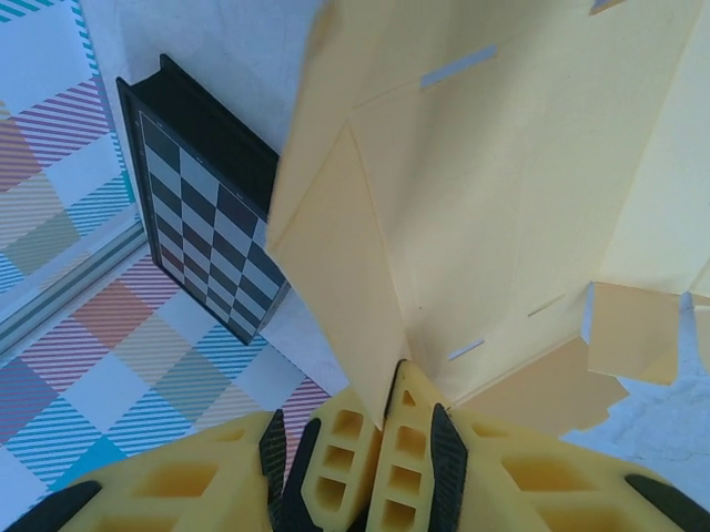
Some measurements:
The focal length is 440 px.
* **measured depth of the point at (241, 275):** 43 centimetres.
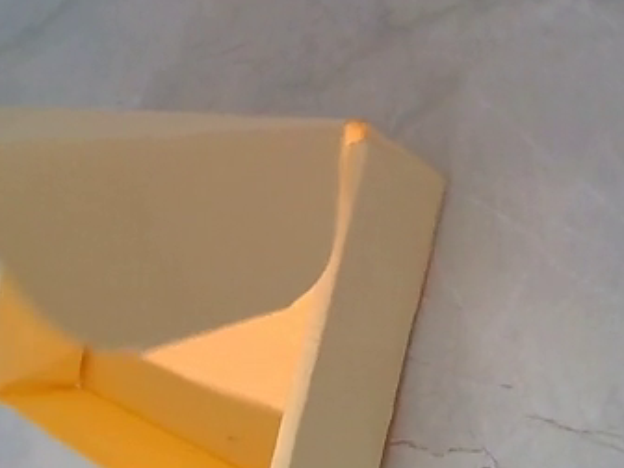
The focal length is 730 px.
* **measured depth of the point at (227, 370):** 24 centimetres.
